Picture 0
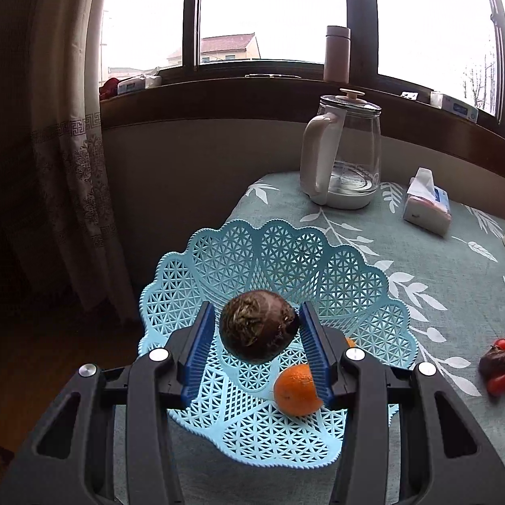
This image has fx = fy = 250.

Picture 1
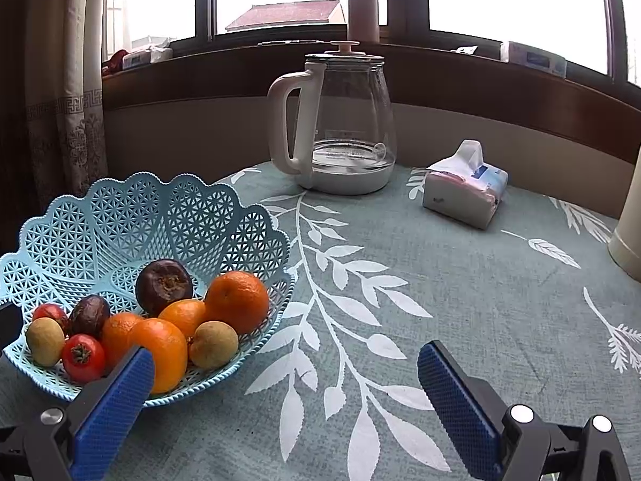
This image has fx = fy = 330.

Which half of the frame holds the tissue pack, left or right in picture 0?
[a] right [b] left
a
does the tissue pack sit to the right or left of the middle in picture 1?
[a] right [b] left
a
